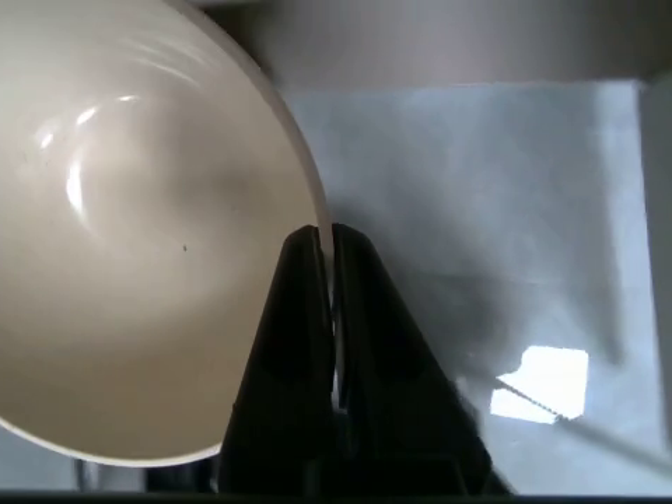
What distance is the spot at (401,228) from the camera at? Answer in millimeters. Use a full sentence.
Along the camera's viewing axis, the spot at (401,228) is 692 mm out.
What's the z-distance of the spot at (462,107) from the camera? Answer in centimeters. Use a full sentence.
The camera is separated from the spot at (462,107) by 64.7 cm.
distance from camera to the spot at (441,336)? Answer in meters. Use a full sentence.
The depth of the spot at (441,336) is 0.718 m.
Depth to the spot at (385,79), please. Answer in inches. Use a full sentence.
Relative to the camera, the spot at (385,79) sits at a depth of 21.6 in.
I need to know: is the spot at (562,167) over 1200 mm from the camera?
no
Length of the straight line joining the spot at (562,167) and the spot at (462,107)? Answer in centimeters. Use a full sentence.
The spot at (562,167) and the spot at (462,107) are 15.3 cm apart.
